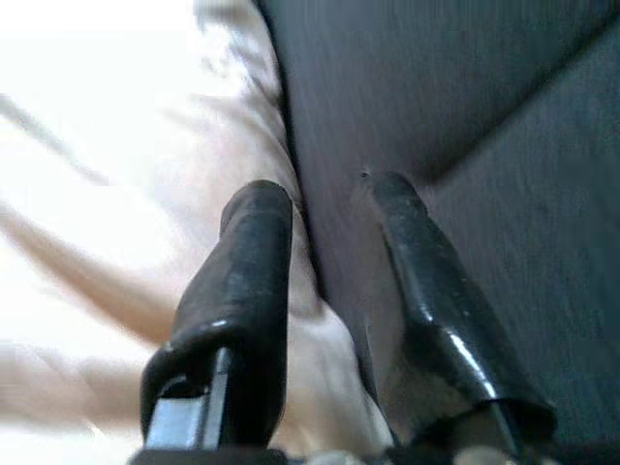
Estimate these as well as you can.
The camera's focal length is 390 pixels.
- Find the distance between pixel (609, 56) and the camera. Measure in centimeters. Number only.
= 11.7
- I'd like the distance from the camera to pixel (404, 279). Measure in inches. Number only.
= 2.4
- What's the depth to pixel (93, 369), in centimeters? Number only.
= 11.9
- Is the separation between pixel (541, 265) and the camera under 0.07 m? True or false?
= False
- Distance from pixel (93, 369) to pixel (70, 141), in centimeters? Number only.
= 11.8
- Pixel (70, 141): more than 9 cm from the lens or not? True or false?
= True
